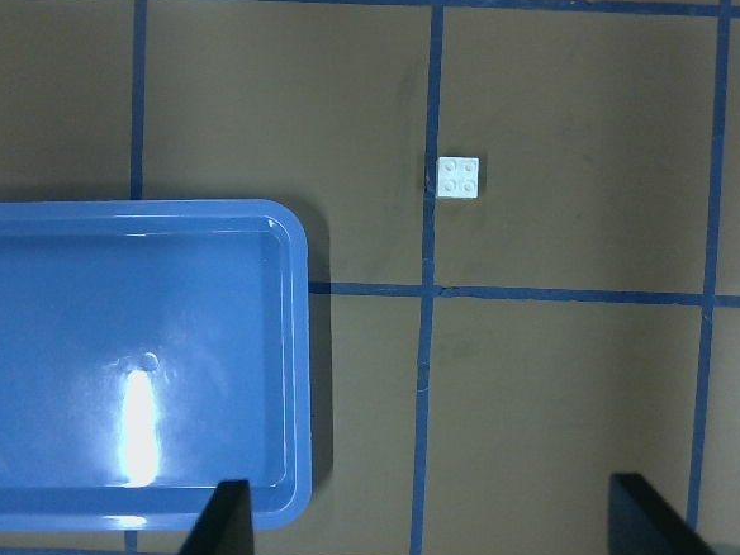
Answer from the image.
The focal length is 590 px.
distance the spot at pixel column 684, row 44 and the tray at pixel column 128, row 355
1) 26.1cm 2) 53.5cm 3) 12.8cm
2
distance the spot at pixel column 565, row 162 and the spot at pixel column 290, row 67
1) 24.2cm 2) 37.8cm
1
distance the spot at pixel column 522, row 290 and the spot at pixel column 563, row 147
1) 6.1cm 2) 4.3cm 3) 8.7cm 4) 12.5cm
4
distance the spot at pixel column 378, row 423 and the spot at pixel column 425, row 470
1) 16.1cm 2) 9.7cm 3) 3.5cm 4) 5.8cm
4
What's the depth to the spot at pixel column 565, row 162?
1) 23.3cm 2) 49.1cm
2
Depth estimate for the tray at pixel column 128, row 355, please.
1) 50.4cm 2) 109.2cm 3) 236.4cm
1
